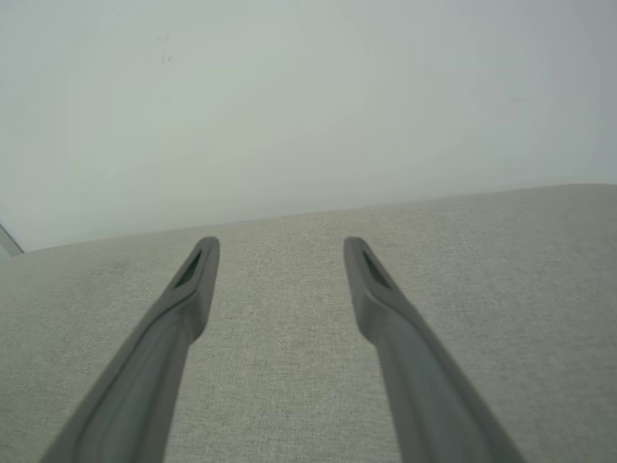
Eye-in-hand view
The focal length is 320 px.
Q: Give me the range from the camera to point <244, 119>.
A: Somewhere near 559 mm.
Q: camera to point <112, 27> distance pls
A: I'd estimate 488 mm.
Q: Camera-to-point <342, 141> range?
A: Around 572 mm.
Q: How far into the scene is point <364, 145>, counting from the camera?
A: 572 mm, roughly.
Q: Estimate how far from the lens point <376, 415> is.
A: Estimated at 220 mm.
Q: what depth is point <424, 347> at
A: Roughly 71 mm from the viewpoint.
